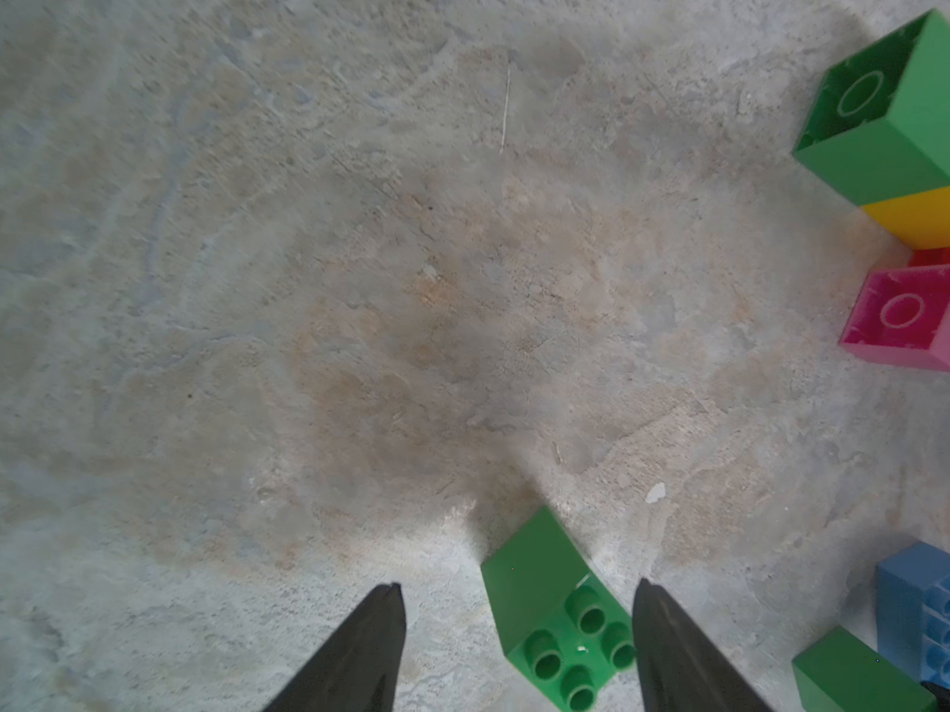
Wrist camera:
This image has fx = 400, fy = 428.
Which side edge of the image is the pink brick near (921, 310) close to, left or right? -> right
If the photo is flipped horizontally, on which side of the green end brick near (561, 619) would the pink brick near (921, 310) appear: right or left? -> left
